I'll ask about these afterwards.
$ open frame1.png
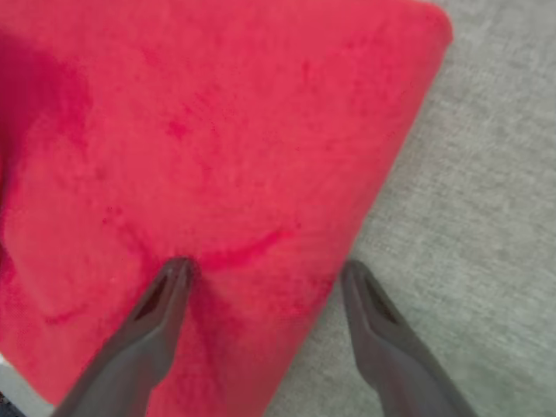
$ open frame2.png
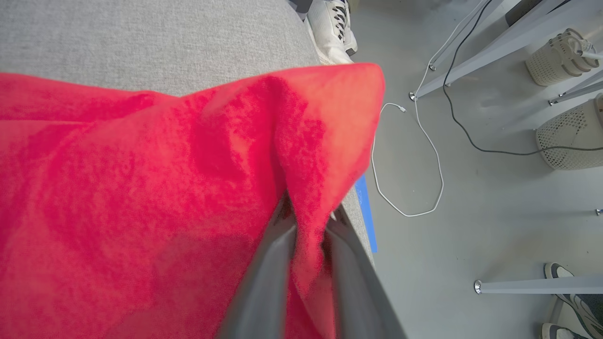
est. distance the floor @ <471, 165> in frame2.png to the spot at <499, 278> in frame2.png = 44cm.
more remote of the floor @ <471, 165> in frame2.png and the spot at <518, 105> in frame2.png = The spot at <518, 105> in frame2.png.
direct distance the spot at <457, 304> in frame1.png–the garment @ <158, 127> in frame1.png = 10cm.
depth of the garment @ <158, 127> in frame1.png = 12cm.
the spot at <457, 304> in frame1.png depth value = 10cm.
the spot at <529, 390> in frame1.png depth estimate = 9cm.
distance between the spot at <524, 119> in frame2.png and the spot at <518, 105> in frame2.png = 8cm.
